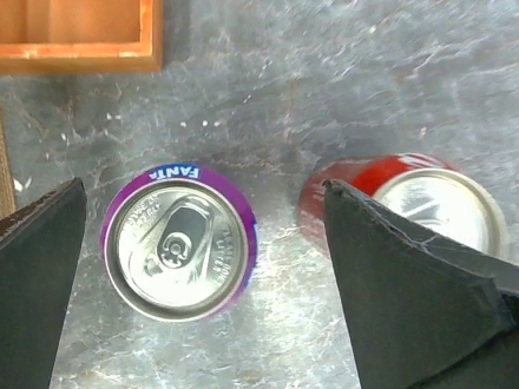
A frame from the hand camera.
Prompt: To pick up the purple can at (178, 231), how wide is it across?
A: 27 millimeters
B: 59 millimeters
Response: B

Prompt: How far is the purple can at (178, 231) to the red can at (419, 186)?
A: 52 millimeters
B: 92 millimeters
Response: B

